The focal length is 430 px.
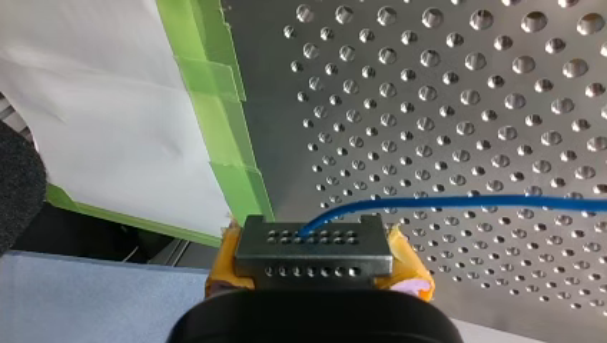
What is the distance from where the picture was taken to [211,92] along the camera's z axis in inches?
10.86

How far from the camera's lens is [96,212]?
20.22 inches

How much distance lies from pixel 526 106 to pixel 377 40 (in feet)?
0.253

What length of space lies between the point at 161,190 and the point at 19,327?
0.391 metres

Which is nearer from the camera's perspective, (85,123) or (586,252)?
(586,252)

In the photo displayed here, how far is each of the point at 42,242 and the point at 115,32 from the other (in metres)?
0.605

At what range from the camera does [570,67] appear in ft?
0.608

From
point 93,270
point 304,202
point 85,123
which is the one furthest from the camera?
point 93,270

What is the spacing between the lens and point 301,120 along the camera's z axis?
0.874 feet

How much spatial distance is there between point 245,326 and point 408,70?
170 millimetres

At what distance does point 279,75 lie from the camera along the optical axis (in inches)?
9.66

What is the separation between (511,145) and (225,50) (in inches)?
6.45

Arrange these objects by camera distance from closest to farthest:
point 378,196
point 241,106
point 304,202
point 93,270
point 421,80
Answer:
point 421,80
point 241,106
point 378,196
point 304,202
point 93,270

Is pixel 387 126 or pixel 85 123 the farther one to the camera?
pixel 85 123

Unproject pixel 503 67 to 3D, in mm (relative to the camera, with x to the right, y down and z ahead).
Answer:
(89, -52, 195)

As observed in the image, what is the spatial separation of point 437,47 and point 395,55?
0.065 feet

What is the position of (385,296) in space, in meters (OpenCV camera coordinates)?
(0.017, 0.023, 0.089)

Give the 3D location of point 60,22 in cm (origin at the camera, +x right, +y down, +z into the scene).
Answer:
(-16.1, -10.6, 28.5)

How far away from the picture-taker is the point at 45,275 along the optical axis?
19.81 inches

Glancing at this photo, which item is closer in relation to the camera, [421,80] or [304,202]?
[421,80]

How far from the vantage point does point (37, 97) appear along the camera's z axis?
0.383 m

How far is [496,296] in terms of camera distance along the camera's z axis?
0.333 meters

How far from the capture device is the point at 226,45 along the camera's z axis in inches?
9.57
